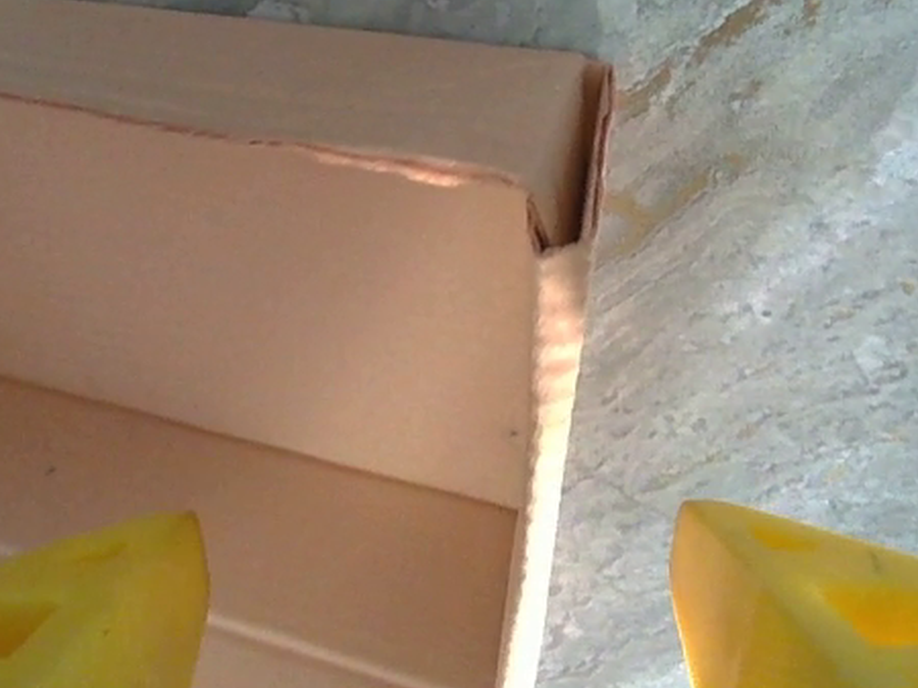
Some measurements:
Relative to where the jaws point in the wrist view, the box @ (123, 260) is 0.1 centimetres up.
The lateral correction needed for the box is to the left.
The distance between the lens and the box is 16.0 centimetres.
